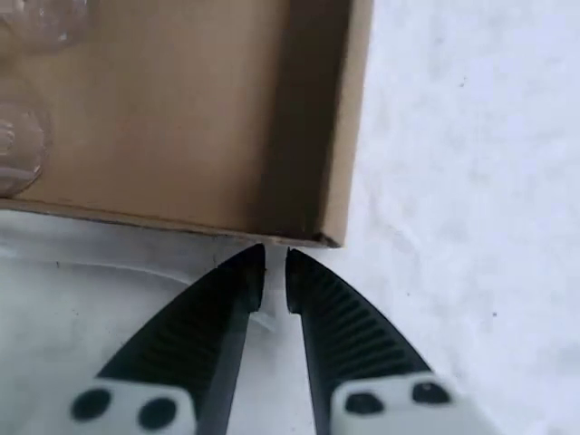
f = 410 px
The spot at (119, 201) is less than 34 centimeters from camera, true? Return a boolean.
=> true
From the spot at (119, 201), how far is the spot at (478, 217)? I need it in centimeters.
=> approx. 14 centimeters
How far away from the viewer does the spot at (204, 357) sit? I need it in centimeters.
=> approx. 9 centimeters
